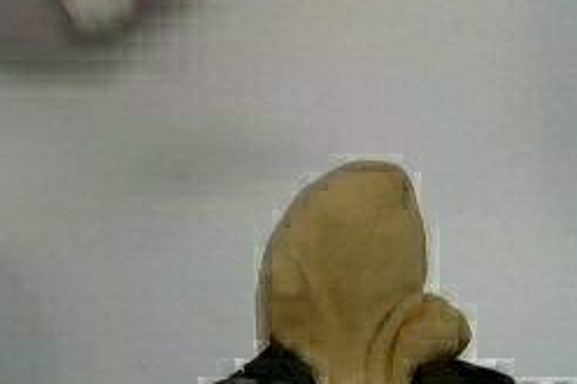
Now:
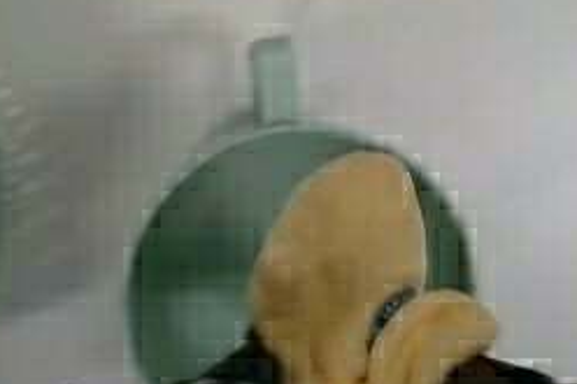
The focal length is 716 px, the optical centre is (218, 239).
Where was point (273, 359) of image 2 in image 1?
on the gripper
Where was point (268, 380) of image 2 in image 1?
on the gripper
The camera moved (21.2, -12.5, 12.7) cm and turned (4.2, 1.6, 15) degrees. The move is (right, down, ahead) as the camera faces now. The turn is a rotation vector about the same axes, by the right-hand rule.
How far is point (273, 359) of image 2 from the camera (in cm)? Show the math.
Same point in image 1: it moves with the camera, so can't triangulate
Depth by eye ≈ 14.6 cm
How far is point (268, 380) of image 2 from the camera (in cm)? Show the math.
Same point in image 1: it moves with the camera, so can't triangulate
Depth by eye ≈ 13.6 cm
